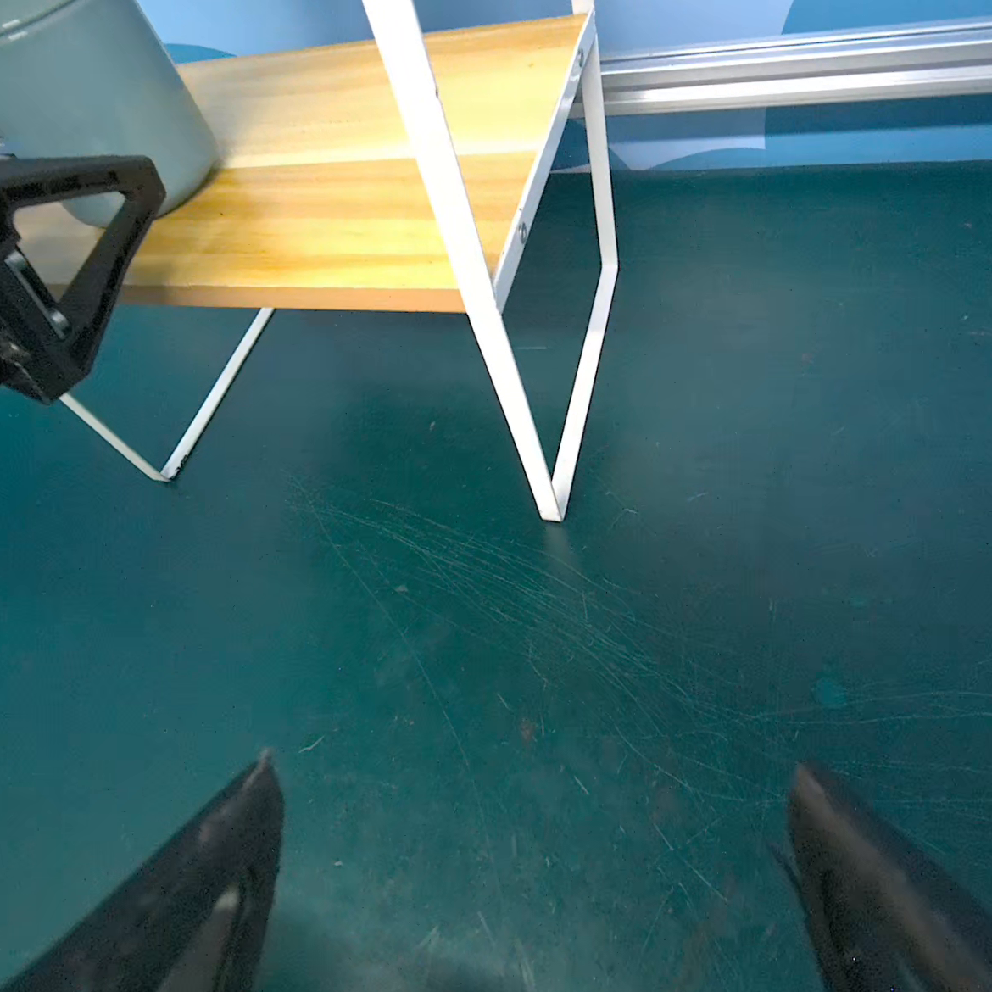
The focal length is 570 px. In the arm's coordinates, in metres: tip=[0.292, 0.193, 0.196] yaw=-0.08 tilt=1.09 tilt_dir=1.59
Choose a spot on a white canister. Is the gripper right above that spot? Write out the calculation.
White canister: pixel (63, 72)
Where the gripper would land: (604, 881)
Error right in the image ≈ -0.171 m
Error up in the image ≈ 0.228 m
Image right, in the arm's axes = (cos(yaw), sin(yaw)) = (cos(-0.08), sin(-0.08)) = (0.997, -0.080)
Image up, in the arm's axes = (-sin(yaw), cos(yaw)) = (0.080, 0.997)
Move = error right * image right + error up * image up = -0.171 * (0.997, -0.080) + 0.228 * (0.080, 0.997) = (-0.152, 0.241) m
New position = tip + move = (0.292, 0.193) + (-0.152, 0.241) = (0.140, 0.434) m
Length of the move = sqrt((-0.152)^2 + 0.241^2) = 0.285 m
Lined up (within 0.02 m)? 0.285 >= 0.02, so no
